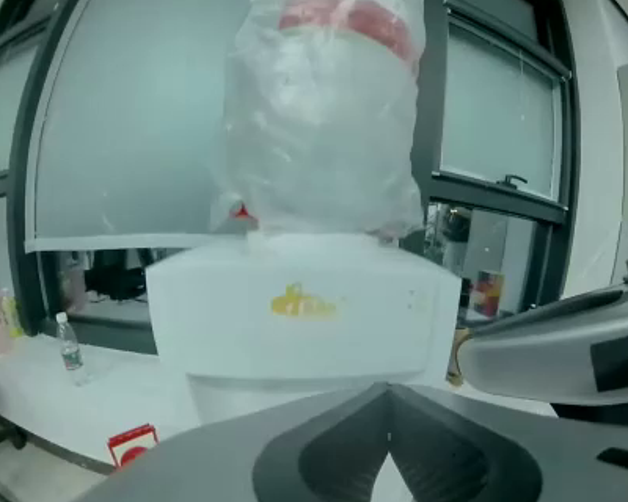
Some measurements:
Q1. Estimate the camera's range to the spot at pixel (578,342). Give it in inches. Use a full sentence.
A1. From the lens, the spot at pixel (578,342) is about 1.7 inches away.

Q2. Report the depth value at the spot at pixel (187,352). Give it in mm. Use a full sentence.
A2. The estimated depth of the spot at pixel (187,352) from the camera is 206 millimetres.

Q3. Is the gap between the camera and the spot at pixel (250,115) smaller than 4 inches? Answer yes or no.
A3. no

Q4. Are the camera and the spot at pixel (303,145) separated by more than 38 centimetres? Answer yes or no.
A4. no

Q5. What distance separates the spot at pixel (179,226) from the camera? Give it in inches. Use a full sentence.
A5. The spot at pixel (179,226) lies at roughly 32.3 inches from the camera.

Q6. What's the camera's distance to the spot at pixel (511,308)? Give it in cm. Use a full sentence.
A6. From the lens, the spot at pixel (511,308) is about 107.5 centimetres away.

